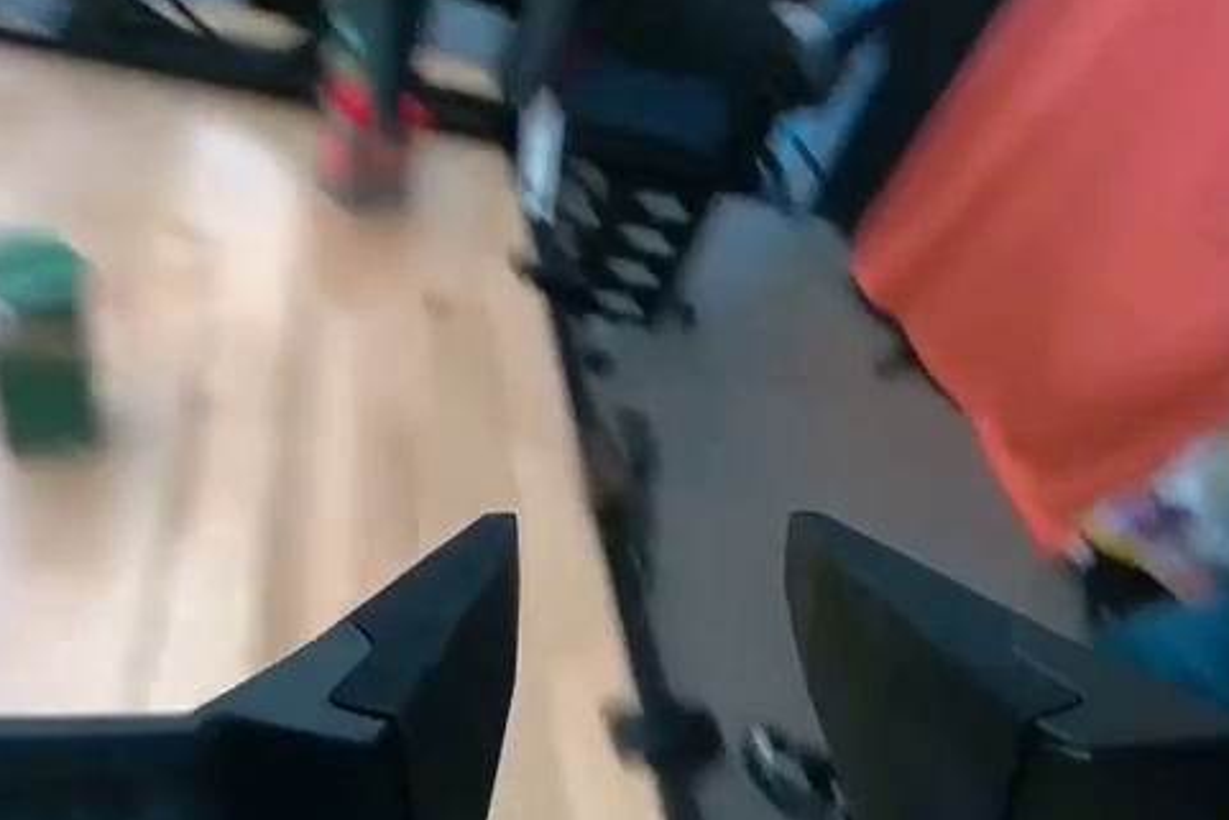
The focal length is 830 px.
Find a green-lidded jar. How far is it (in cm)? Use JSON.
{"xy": [26, 266], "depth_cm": 35.1}
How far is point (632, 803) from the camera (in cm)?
37.8
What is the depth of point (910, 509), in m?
1.902
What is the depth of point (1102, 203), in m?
1.864
